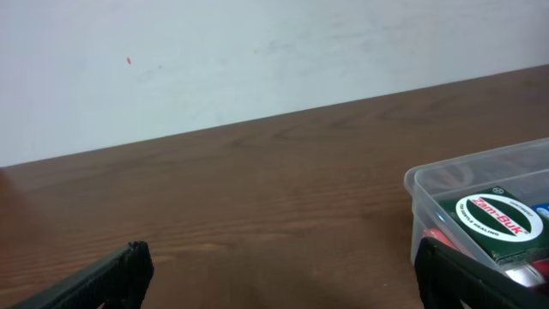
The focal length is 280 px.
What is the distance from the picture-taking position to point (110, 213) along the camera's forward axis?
1.363 feet

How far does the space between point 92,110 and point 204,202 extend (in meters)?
0.36

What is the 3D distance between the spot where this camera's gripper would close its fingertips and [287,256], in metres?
0.22

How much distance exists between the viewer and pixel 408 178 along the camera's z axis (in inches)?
8.97

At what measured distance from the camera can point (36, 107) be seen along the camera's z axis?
1.804 feet

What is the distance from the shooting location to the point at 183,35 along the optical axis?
51.1 cm

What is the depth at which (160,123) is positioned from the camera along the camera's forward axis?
0.59 meters

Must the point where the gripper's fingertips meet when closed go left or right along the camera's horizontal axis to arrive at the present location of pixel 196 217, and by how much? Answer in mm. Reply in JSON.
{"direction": "left", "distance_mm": 107}

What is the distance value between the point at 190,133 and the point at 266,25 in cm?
27.8

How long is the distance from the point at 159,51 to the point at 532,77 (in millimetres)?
767

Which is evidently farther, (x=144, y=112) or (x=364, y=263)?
(x=144, y=112)

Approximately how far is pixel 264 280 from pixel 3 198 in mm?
534

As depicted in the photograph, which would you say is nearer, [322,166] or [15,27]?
[322,166]

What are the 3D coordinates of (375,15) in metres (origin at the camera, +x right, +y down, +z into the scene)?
(0.188, -0.265, 0.527)

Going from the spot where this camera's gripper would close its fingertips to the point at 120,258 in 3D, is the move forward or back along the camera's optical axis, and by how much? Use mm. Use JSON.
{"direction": "back", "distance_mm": 17}

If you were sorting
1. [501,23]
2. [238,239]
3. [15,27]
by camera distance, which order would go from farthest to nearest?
[501,23] > [15,27] > [238,239]

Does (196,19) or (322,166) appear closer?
(322,166)

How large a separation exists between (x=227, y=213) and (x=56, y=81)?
17.63 inches

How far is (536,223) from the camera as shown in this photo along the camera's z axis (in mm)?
209

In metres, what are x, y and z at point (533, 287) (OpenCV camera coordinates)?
(0.189, 0.097, 0.203)

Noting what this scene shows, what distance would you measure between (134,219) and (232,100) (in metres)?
0.30

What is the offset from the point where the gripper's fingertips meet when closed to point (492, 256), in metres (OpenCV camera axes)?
(0.159, 0.040, 0.106)

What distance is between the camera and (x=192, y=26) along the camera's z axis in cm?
50.4

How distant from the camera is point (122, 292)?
0.263 feet

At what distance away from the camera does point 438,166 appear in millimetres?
242

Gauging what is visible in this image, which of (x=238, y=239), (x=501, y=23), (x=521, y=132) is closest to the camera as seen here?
(x=238, y=239)

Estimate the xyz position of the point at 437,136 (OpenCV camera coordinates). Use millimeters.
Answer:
(262, -30, 451)
